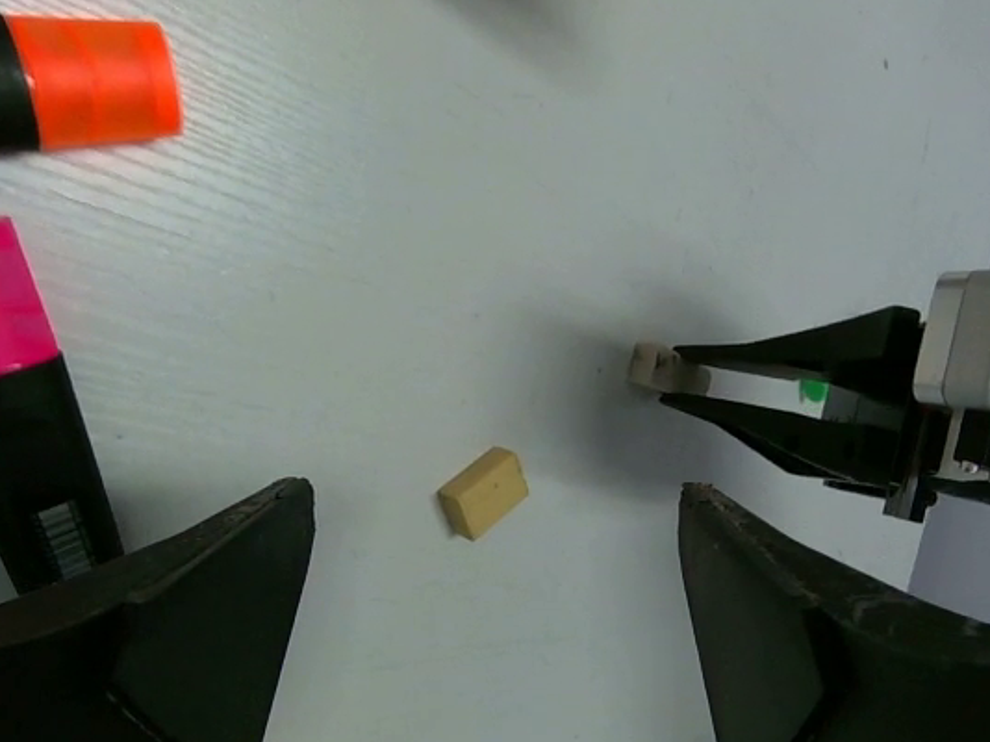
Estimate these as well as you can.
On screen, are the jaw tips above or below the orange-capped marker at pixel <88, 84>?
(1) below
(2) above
(1) below
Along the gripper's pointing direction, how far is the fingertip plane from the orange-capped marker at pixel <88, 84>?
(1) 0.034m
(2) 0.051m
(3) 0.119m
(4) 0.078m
(4) 0.078m
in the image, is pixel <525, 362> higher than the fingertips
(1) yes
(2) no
(1) yes
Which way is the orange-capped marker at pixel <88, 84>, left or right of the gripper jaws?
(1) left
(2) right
(1) left
